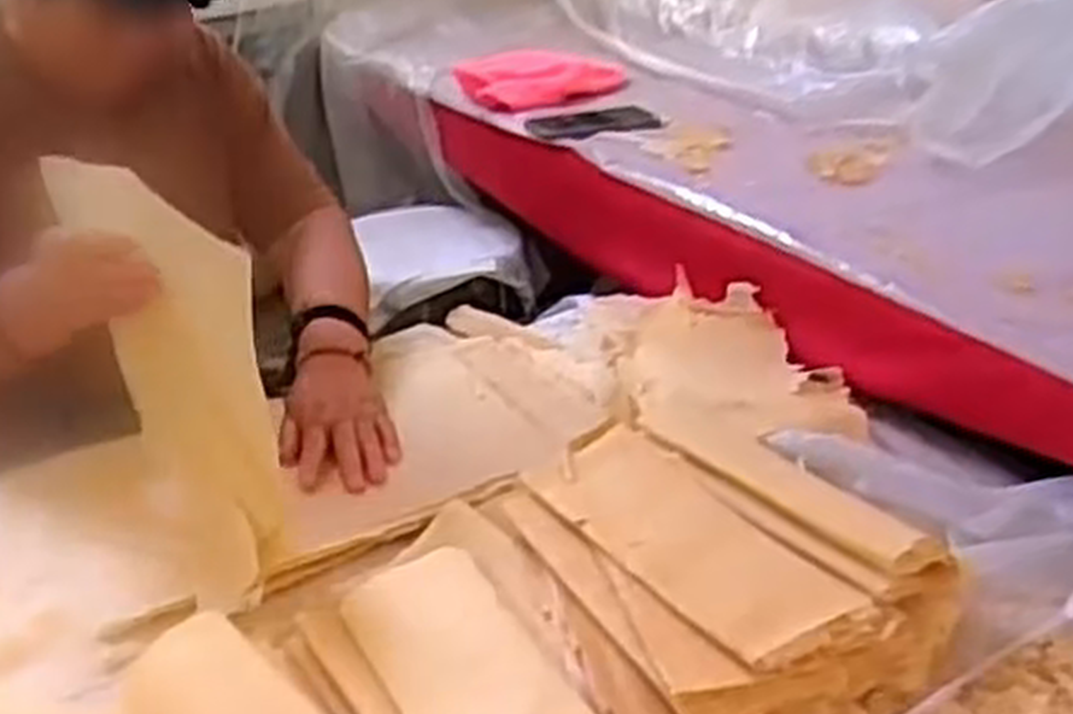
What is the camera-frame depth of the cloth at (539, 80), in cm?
188.8
